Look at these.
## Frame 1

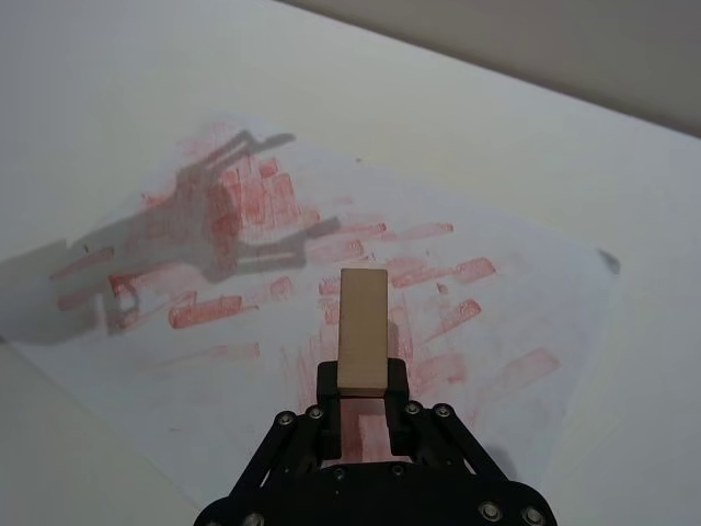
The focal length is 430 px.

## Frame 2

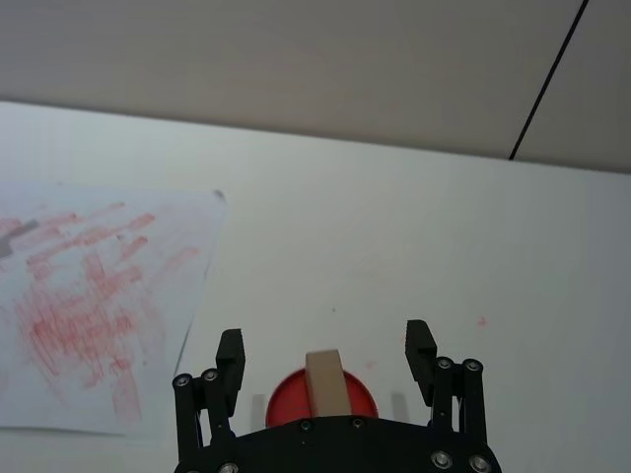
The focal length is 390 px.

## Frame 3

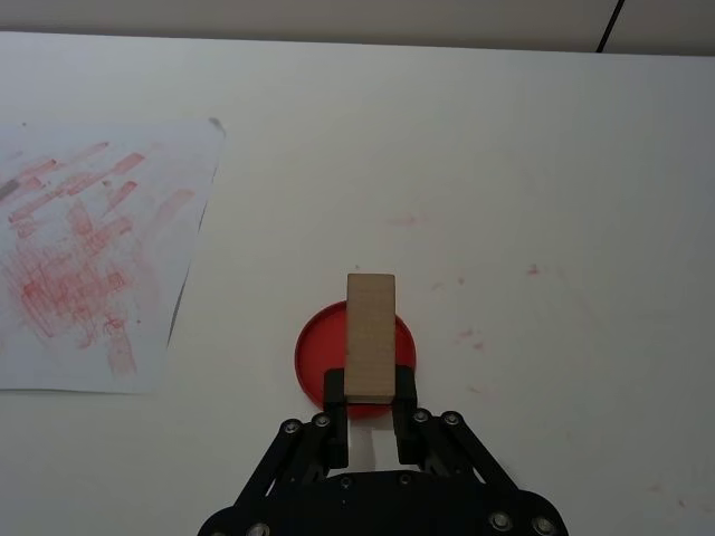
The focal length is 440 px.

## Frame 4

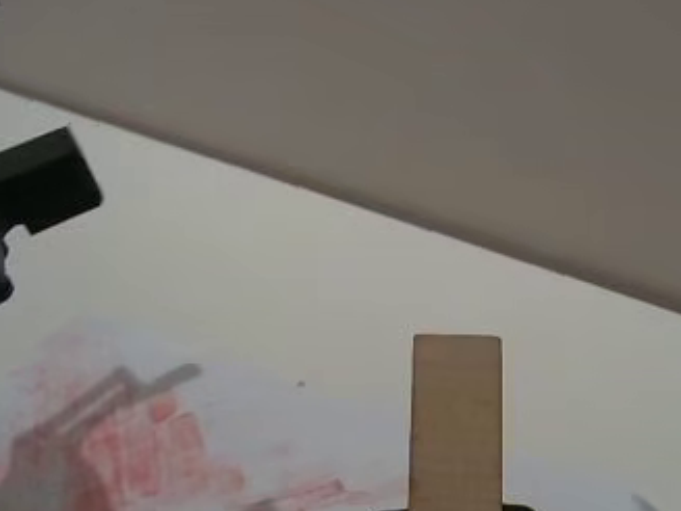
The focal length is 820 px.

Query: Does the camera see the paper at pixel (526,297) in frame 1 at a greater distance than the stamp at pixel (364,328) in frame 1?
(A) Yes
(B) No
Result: (A) Yes
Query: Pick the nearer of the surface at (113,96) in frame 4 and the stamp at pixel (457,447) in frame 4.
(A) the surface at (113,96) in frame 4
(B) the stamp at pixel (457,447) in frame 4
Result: (B) the stamp at pixel (457,447) in frame 4
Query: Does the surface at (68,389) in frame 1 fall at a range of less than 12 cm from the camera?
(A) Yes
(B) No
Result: (B) No
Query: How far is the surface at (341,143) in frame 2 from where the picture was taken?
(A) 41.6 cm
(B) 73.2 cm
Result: (A) 41.6 cm
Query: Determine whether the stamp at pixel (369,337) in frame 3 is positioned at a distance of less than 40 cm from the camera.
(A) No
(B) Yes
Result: (B) Yes
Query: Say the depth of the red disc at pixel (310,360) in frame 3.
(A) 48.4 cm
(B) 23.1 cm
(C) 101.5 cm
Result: (B) 23.1 cm
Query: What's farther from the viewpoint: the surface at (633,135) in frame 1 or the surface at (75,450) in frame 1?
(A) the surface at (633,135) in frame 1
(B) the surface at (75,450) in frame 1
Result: (A) the surface at (633,135) in frame 1
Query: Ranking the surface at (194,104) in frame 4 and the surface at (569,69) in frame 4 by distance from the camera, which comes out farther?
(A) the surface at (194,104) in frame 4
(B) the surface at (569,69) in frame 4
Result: (A) the surface at (194,104) in frame 4
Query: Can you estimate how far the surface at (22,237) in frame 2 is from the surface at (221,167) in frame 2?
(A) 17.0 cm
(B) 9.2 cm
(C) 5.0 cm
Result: (A) 17.0 cm
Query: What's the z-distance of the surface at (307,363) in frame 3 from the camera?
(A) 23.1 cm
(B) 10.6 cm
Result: (A) 23.1 cm
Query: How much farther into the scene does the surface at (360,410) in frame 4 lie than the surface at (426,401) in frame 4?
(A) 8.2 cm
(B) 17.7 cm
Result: (B) 17.7 cm
